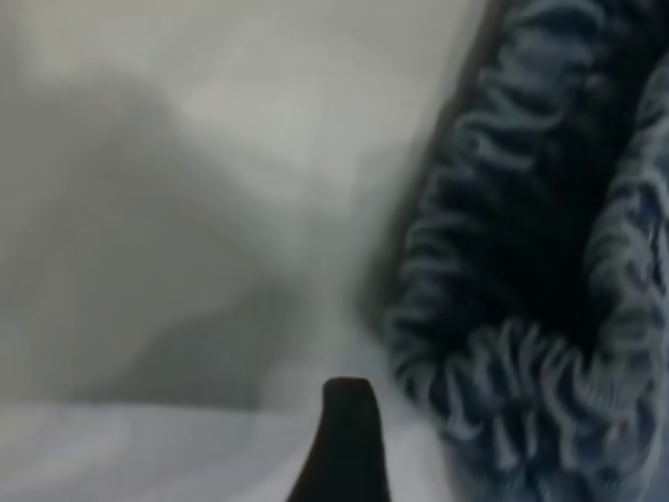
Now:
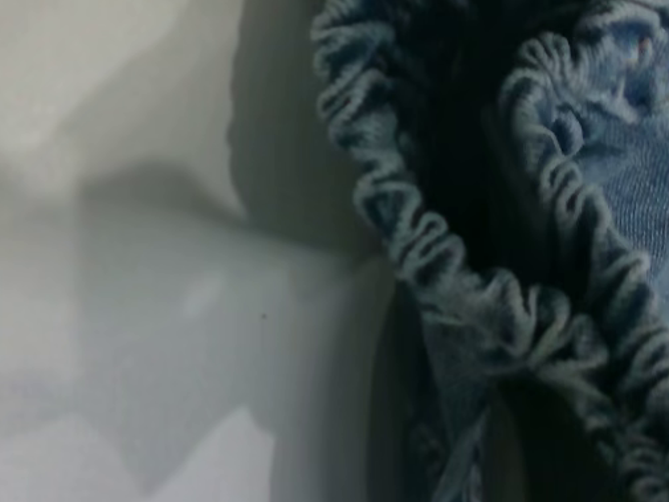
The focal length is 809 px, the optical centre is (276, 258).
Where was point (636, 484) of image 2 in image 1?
on the gripper
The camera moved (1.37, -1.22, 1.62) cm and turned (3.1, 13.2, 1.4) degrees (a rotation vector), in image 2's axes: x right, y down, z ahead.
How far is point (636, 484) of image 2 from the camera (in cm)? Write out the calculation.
In image 1: it moves with the camera, so can't triangulate
Depth ≈ 10.3 cm
